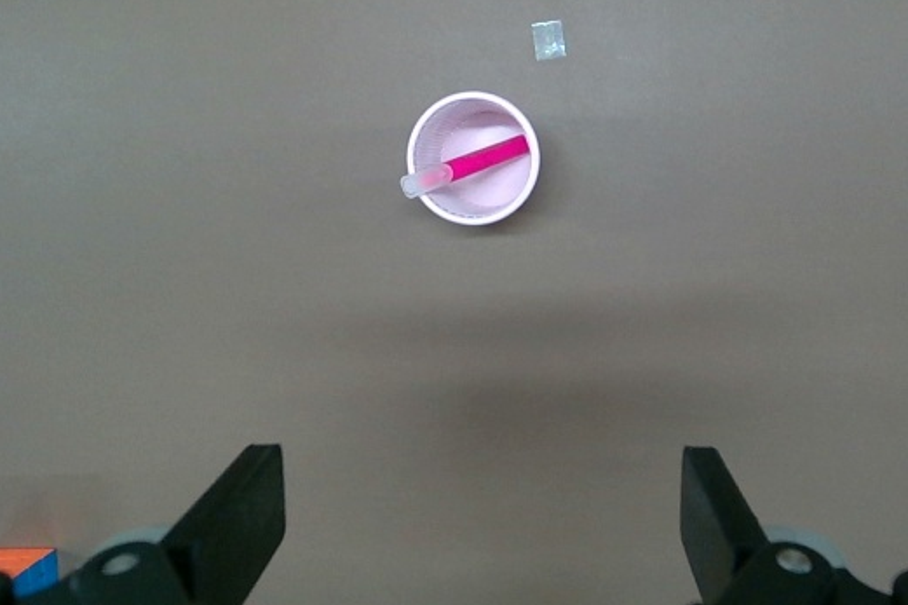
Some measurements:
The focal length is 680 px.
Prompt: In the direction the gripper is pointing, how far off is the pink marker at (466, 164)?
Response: 0.323 metres.

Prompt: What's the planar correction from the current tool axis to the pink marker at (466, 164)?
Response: 0.034 metres left and 0.064 metres up.

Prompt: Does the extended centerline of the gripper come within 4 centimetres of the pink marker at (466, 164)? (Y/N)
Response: N.

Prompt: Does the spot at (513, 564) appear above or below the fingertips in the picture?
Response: Below.

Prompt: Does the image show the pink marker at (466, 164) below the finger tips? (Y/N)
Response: N.

